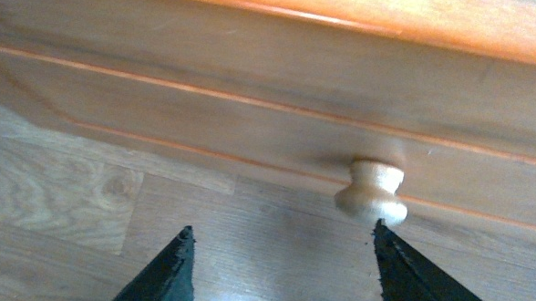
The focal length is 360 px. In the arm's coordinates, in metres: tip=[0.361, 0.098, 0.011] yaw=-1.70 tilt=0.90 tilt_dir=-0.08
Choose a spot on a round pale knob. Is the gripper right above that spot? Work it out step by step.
Round pale knob: pixel (373, 193)
Going straight down, the gripper lands at: (271, 282)
Offset right in the image ≈ 0.030 m
Offset up in the image ≈ 0.016 m
Image right, in the arm's axes = (cos(yaw), sin(yaw)) = (cos(-1.70), sin(-1.70)) = (-0.129, -0.992)
Image up, in the arm's axes = (-sin(yaw), cos(yaw)) = (0.992, -0.129)
Move = offset right · image right + offset up · image up = 0.030 · (-0.129, -0.992) + 0.016 · (0.992, -0.129) = (0.012, -0.032) m
Goal = tip + move = (0.361, 0.098) + (0.012, -0.032) = (0.373, 0.066) m
Length of the move = √(0.012² + (-0.032)²) = 0.034 m
Lined up (within 0.02 m)? 0.034 ≥ 0.02, so no
